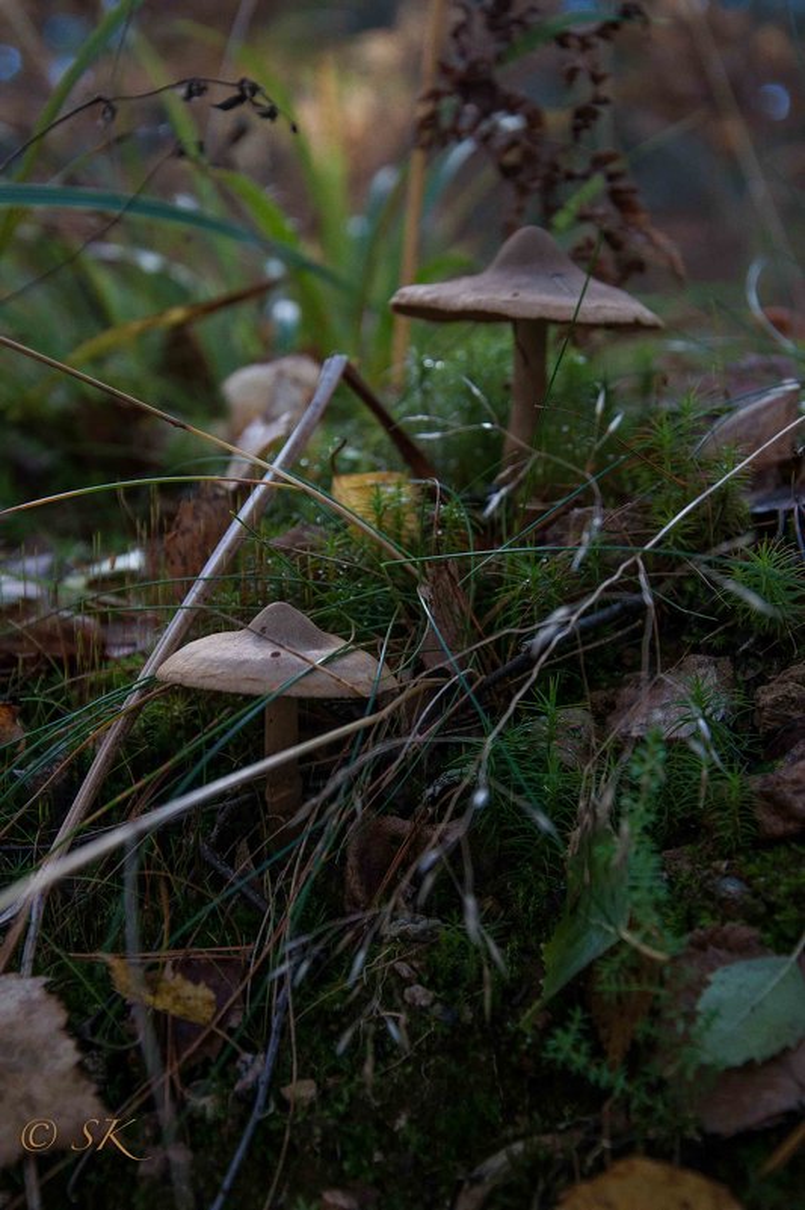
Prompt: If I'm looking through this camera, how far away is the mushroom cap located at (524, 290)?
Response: 0.288 metres.

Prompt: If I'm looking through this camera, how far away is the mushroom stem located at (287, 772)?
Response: 0.241 metres.

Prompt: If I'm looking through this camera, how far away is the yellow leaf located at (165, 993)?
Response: 0.220 metres.

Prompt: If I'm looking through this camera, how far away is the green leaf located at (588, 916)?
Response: 0.210 metres.

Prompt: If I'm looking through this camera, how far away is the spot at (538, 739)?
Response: 0.237 metres.

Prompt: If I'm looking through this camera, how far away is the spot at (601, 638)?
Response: 0.262 metres.

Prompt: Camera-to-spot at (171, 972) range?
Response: 0.223 metres.

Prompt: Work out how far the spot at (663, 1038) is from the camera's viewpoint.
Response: 0.199 metres.

